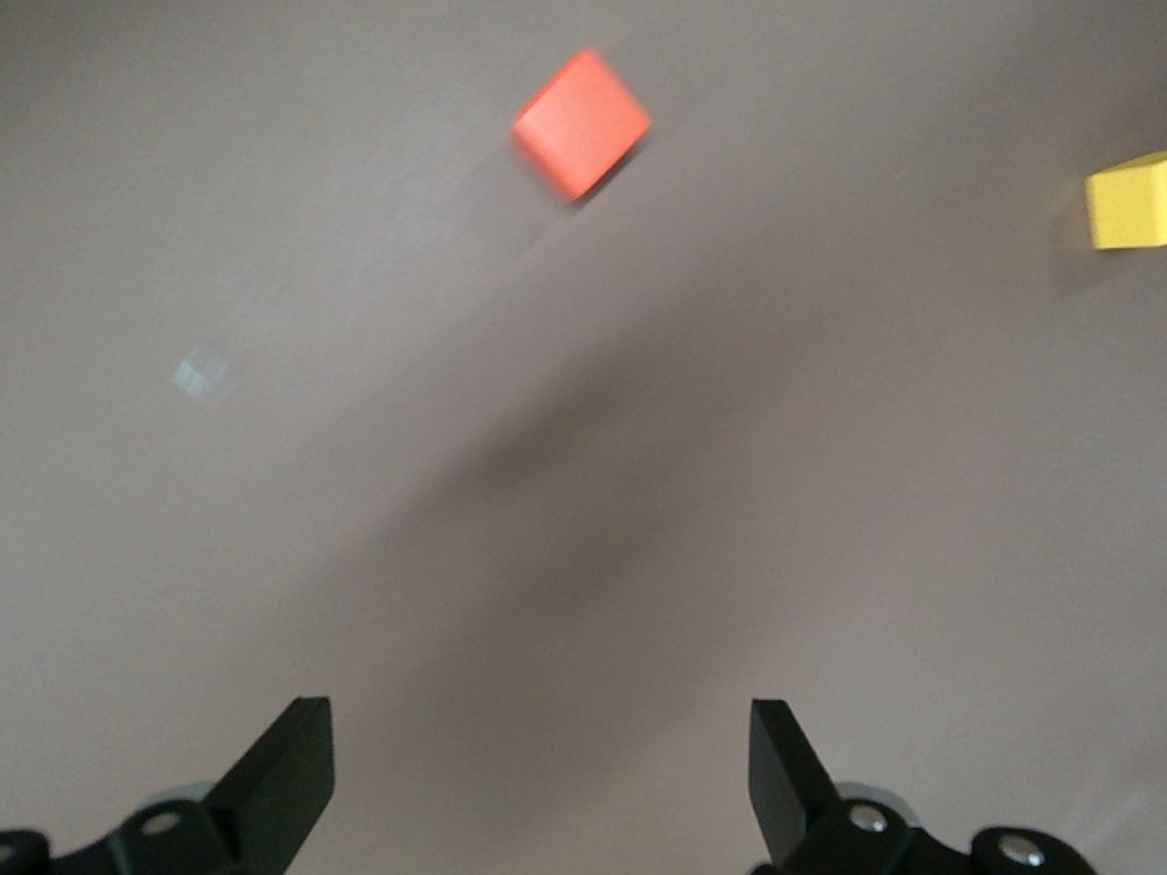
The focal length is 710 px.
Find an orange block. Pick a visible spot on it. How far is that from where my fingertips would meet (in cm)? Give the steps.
Where the fingertips would meet: at (544, 712), depth: about 16.4 cm
Orange block: at (586, 119), depth: about 35.2 cm
Ahead = object depth - fingertip depth = 35.2 - 16.4 = 18.8 cm
Right of the fingertips: about 0.9 cm
Down from the fingertips: about -22.5 cm
Distance = sqrt(ahead^2 + right^2 + down^2) = sqrt(18.8^2 + 0.9^2 + (-22.5)^2) = 29.3 cm
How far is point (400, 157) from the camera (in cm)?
38.3
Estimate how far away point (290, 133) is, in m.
0.371
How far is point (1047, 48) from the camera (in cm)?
43.2
